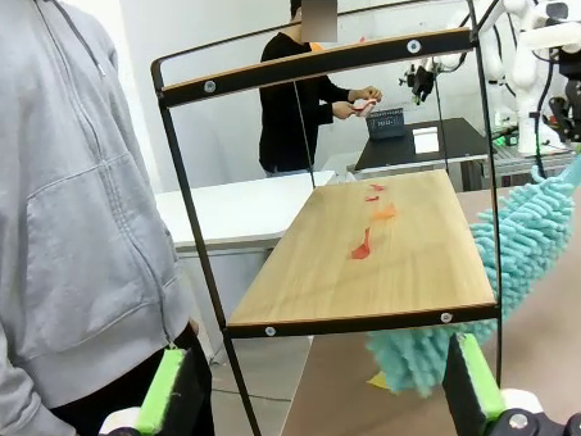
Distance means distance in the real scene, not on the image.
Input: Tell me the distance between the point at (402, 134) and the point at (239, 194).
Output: 1.386 m
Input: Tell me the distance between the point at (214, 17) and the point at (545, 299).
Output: 2.760 m
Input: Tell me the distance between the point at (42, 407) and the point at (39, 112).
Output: 0.318 m
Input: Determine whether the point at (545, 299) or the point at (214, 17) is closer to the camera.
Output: The point at (545, 299)
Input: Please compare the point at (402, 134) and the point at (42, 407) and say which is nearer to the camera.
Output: The point at (42, 407)
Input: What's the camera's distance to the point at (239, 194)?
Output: 1.461 m
